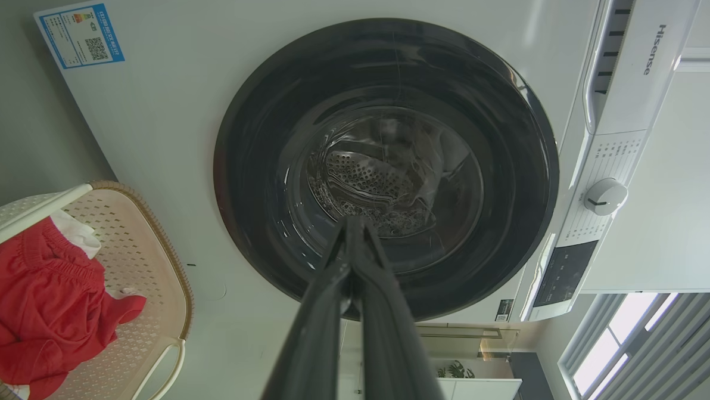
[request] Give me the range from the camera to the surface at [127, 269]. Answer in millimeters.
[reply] 439 millimeters
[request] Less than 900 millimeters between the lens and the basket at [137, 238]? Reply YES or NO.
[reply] YES
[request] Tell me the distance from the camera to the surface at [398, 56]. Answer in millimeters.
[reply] 332 millimeters
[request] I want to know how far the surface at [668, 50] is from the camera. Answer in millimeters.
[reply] 336 millimeters
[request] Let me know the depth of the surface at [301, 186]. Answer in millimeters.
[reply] 468 millimeters
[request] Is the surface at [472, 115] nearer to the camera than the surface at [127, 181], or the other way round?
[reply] The surface at [472, 115]
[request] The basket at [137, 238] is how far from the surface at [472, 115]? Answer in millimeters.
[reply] 500 millimeters
